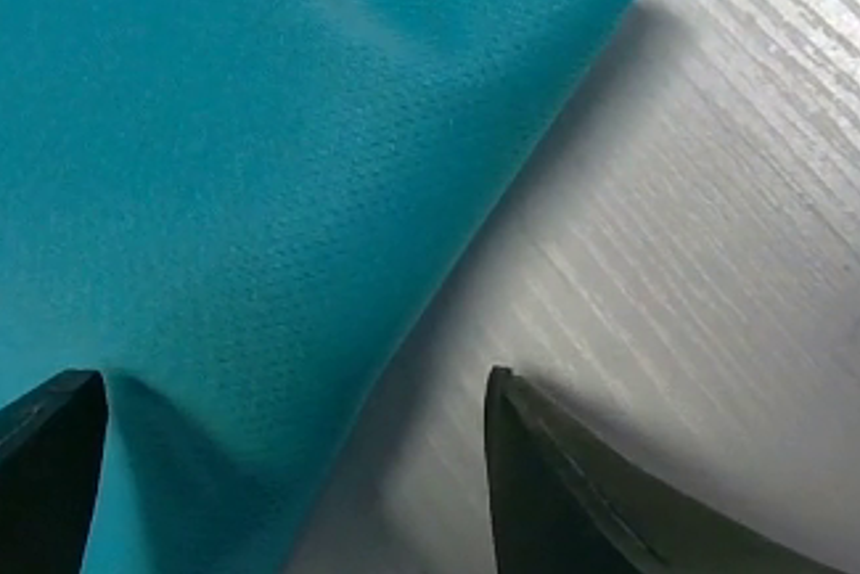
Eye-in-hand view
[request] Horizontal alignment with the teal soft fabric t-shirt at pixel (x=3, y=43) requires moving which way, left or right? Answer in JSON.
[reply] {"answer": "left"}
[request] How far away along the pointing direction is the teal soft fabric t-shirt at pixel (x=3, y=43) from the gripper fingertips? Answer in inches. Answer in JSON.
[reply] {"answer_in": 2.1}
